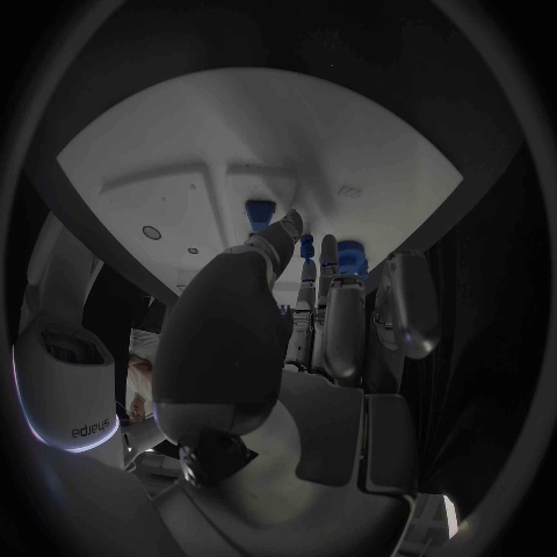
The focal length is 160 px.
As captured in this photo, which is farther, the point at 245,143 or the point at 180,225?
the point at 180,225

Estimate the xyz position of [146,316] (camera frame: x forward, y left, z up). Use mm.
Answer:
(1105, 1197, -260)

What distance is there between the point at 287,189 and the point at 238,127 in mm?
50

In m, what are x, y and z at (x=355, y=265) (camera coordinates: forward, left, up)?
(0.189, -0.097, 0.015)

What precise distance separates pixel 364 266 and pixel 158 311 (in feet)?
5.55

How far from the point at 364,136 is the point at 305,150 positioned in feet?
0.14

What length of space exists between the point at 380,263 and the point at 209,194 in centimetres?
25.3

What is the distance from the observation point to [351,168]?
0.334 feet

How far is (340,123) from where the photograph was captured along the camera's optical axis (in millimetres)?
75

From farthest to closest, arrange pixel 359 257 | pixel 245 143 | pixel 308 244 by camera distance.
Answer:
pixel 359 257 → pixel 308 244 → pixel 245 143

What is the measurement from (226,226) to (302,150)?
0.10 m

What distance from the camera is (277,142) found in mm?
88

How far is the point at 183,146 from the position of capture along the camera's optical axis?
0.08 metres

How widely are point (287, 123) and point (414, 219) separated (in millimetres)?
163

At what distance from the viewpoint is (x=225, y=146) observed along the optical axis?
0.287 ft

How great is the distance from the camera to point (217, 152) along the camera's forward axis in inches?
3.55

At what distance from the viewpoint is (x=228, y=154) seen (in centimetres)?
9.2

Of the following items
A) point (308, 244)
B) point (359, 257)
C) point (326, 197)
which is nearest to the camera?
point (326, 197)

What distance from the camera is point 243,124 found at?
7.7cm

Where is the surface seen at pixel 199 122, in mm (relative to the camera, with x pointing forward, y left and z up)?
(71, 50, 78)

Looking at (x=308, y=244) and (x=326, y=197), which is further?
(x=308, y=244)

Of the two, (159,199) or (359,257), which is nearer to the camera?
(159,199)

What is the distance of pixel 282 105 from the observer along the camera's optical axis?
0.225 ft
